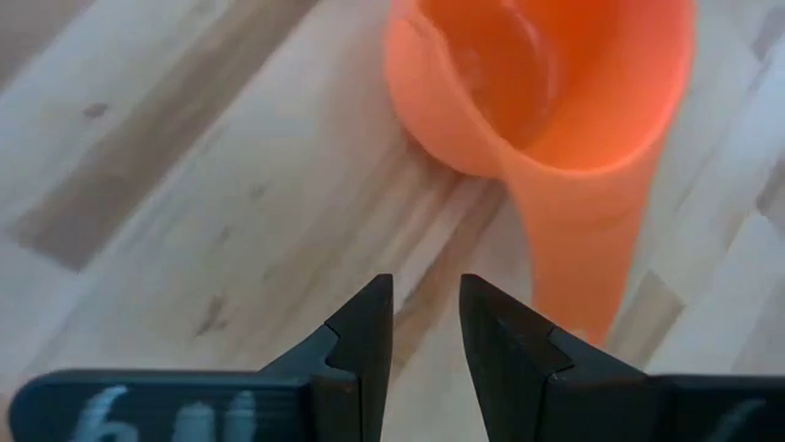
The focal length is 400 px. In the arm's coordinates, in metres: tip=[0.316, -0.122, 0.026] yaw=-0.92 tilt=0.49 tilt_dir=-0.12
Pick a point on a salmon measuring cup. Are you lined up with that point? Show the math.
Salmon measuring cup: at (537, 84)
Going straight down, the gripper lands at: (386, 276)
Error right in the image ≈ 0.062 m
Error up in the image ≈ 0.075 m
Image right, in the arm's axes = (cos(yaw), sin(yaw)) = (cos(-0.92), sin(-0.92)) = (0.606, -0.796)
Image up, in the arm's axes = (-sin(yaw), cos(yaw)) = (0.796, 0.606)
Move = error right × image right + error up × image up = 0.062 × (0.606, -0.796) + 0.075 × (0.796, 0.606) = (0.097, -0.004) m
New position = tip + move = (0.316, -0.122) + (0.097, -0.004) = (0.413, -0.126) m
Distance to move = √(0.097² + (-0.004)²) = 0.097 m
Lined up (within 0.02 m)? 0.097 ≥ 0.02, so no
